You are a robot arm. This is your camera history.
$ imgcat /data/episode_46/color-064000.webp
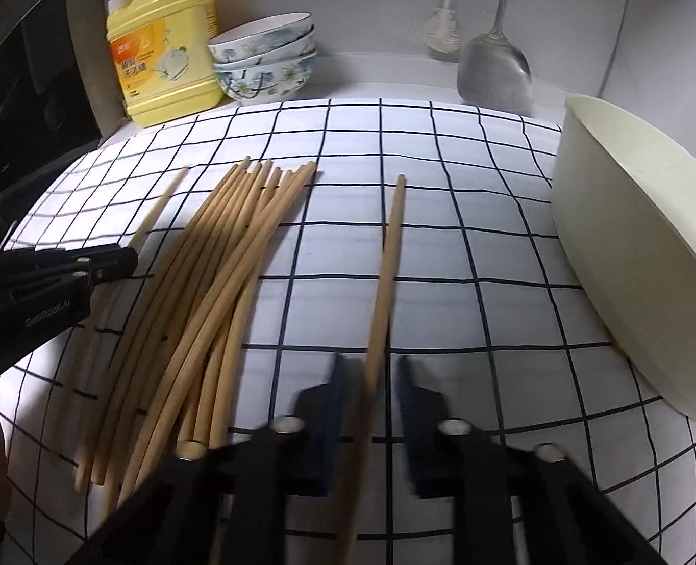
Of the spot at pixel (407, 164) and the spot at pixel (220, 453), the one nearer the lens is the spot at pixel (220, 453).
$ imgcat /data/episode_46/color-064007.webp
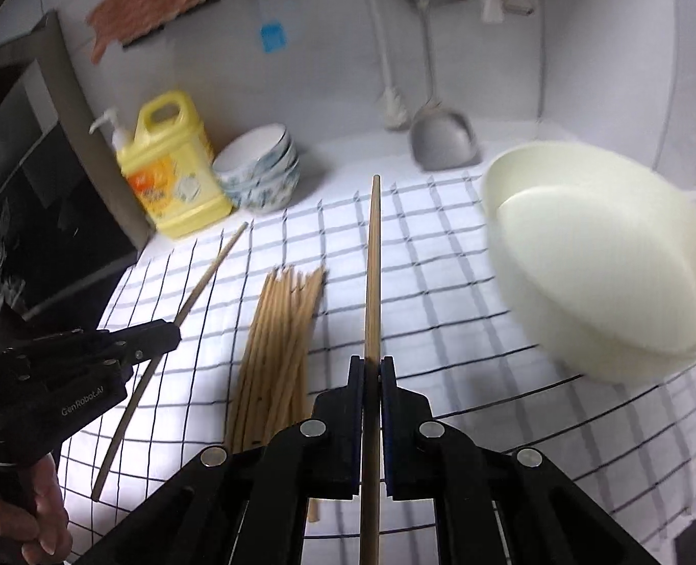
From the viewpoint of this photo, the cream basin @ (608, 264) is 22.5 cm away.
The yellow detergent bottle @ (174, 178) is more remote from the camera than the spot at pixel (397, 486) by 32.3 cm.
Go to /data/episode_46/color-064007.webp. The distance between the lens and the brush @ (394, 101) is 41.0 cm.
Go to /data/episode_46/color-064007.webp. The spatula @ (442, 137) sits 38.1 cm from the camera.
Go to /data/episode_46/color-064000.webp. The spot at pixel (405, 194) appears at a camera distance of 19.5 cm.
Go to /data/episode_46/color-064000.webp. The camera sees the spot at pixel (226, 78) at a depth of 25.8 cm.
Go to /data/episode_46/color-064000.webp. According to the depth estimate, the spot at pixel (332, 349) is 13.3 cm from the camera.
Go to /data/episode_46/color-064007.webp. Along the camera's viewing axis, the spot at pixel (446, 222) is 34.1 cm out.
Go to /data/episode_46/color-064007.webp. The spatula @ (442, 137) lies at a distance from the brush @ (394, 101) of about 9.9 cm.
